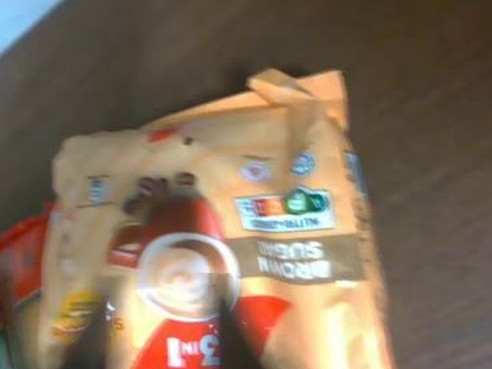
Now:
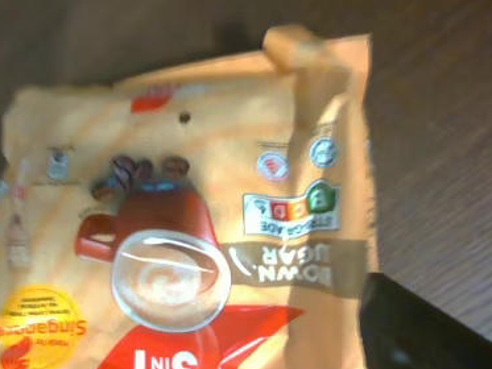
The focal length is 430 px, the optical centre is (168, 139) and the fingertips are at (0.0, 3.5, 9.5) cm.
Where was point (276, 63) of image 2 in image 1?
[266, 99]
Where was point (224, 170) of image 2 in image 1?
[227, 182]
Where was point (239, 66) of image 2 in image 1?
[236, 103]
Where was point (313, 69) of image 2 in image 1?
[294, 102]
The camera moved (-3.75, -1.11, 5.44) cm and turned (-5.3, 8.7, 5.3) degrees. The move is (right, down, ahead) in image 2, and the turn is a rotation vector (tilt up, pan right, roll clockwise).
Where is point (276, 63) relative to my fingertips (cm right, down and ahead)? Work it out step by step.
In image 1: (266, 99)
Lens distortion: small
With the camera's turn undone = (266, 99) rotated by (5.3, -8.7, -5.3) degrees = (194, 54)
Shift in x = 194 - 276 = -82 px
Pixels from centre = 194 - 168 = 26 px
Depth = (focal length * move right - pixels from centre * move ahead) / shift = (430 * (-3.75) - 26 * 5.44) / (-82) = (-1612.5 - 141.44) / (-82) = -1753.94 / (-82) = 21.4 cm
Right of the camera = (x - centre x) * depth / focal length = (276 - 168) * 21.4 / 430 = 5.4 cm
Down from the camera = (y - centre y) * depth / focal length = (63 - 139) * 21.4 / 430 = -3.8 cm
From the fingertips = (right, down, depth) - fingertips = (5.4, -3.8, 21.4) - (0.0, 3.5, 9.5) = (5.4, -7.3, 11.9) cm
Would closing now pinch that exact spot? no
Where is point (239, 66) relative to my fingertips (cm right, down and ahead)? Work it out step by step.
In image 1: (236, 103)
Lens distortion: small
With the camera's turn undone = (236, 103) rotated by (5.3, -8.7, -5.3) degrees = (165, 60)
Shift in x = 165 - 239 = -74 px
Pixels from centre = 165 - 168 = -3 px
Depth = (focal length * move right - pixels from centre * move ahead) / shift = (430 * (-3.75) - (-3) * 5.44) / (-74) = (-1612.5 - (-16.32)) / (-74) = -1596.18 / (-74) = 21.6 cm
Right of the camera = (x - centre x) * depth / focal length = (239 - 168) * 21.6 / 430 = 3.6 cm
Down from the camera = (y - centre y) * depth / focal length = (66 - 139) * 21.6 / 430 = -3.7 cm
From the fingertips = (right, down, depth) - fingertips = (3.6, -3.7, 21.6) - (0.0, 3.5, 9.5) = (3.6, -7.2, 12.1) cm
Would closing now pinch that exact spot? no
